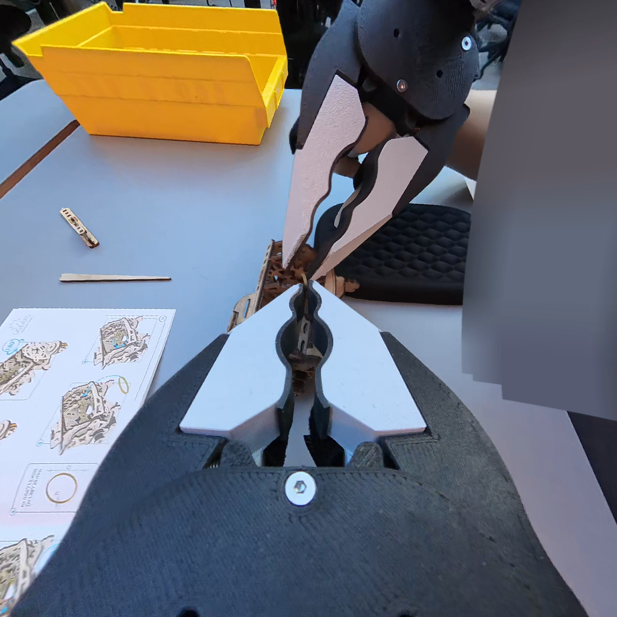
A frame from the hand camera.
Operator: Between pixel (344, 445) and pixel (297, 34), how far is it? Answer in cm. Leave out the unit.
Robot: 223.1
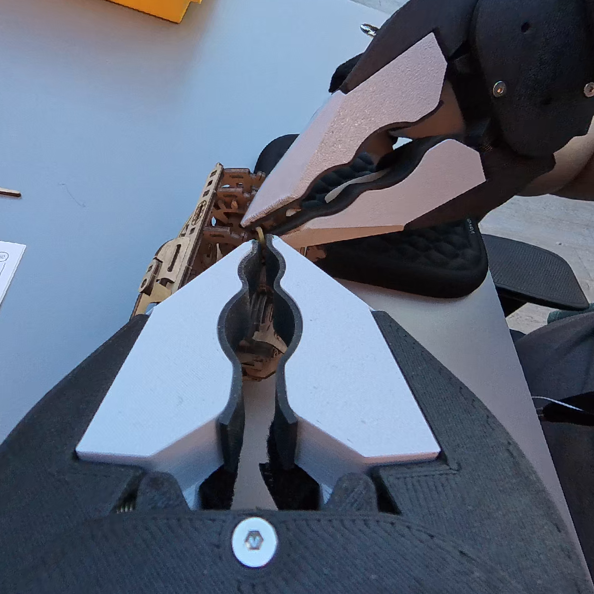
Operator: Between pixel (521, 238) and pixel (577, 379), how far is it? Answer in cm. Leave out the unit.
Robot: 160.1
